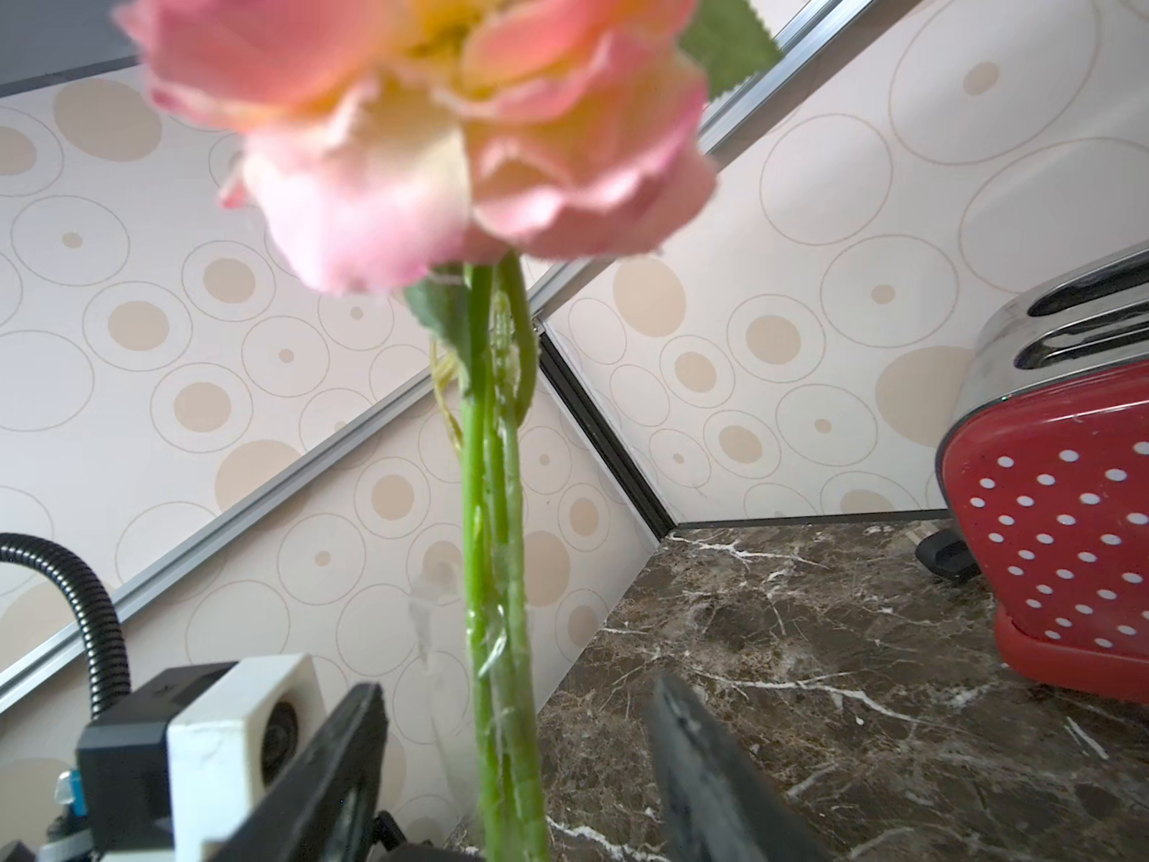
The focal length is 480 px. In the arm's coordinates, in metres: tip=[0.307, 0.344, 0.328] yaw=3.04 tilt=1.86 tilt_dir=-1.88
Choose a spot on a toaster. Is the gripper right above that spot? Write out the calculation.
Toaster: pixel (1071, 459)
Where the gripper would land: (520, 702)
Error right in the image ≈ 0.236 m
Error up in the image ≈ 0.152 m
Image right, in the arm's axes = (cos(yaw), sin(yaw)) = (cos(3.04), sin(3.04)) = (-0.995, 0.101)
Image up, in the arm's axes = (-sin(yaw), cos(yaw)) = (-0.101, -0.995)
Move = error right × image right + error up × image up = 0.236 × (-0.995, 0.101) + 0.152 × (-0.101, -0.995) = (-0.250, -0.127) m
New position = tip + move = (0.307, 0.344) + (-0.250, -0.127) = (0.057, 0.217) m
Distance to move = √((-0.250)² + (-0.127)²) = 0.280 m
Lined up (within 0.02 m)? 0.280 ≥ 0.02, so no
